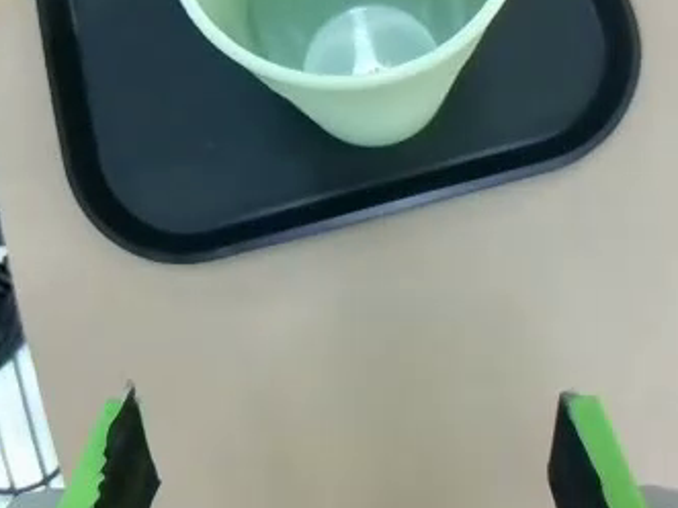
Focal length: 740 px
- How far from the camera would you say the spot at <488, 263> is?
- Its depth is about 31.7cm.
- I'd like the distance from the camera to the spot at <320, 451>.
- Estimated at 32.3cm.
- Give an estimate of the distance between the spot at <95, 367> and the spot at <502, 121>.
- Best guess: 21.6cm.
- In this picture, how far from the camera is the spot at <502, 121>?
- Around 31.2cm.
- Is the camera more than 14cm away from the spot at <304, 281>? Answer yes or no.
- yes
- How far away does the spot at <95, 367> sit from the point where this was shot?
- Approximately 33.3cm.
